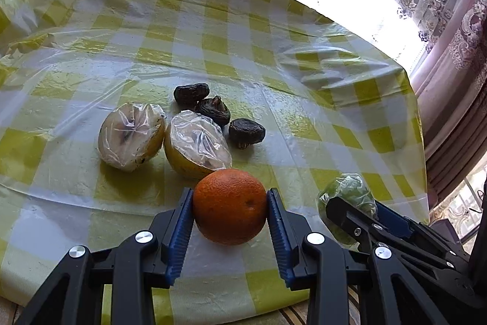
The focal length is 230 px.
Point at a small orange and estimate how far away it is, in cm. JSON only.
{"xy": [229, 197], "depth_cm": 10.5}
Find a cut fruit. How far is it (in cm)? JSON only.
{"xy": [132, 132], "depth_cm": 17.0}
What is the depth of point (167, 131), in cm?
17.1
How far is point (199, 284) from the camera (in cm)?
13.4
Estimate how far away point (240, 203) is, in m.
0.105
